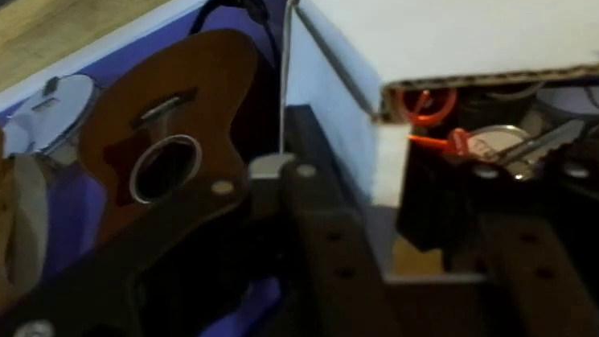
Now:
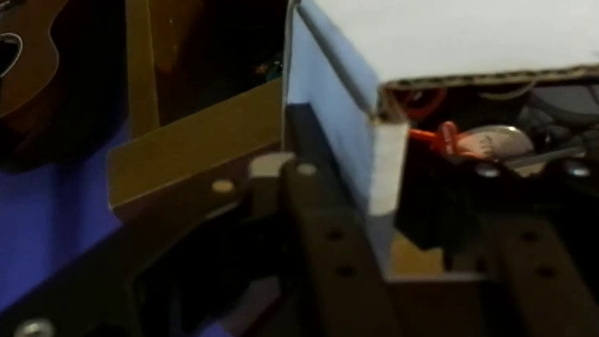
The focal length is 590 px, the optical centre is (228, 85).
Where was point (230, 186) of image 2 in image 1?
on the gripper
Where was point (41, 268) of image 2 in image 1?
out of view
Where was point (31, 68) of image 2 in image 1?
hidden
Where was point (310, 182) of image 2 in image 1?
on the gripper
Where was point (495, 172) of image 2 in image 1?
on the gripper
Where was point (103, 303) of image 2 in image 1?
on the gripper
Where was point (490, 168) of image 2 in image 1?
on the gripper
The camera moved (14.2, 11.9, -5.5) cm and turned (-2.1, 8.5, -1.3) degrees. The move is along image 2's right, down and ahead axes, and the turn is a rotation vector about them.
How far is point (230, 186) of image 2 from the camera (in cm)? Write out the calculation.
Same point in image 1: it moves with the camera, so can't triangulate
Estimated depth: about 12.0 cm
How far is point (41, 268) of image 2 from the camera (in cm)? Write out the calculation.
Same point in image 1: out of view, so can't triangulate
Estimated depth: about 78.3 cm
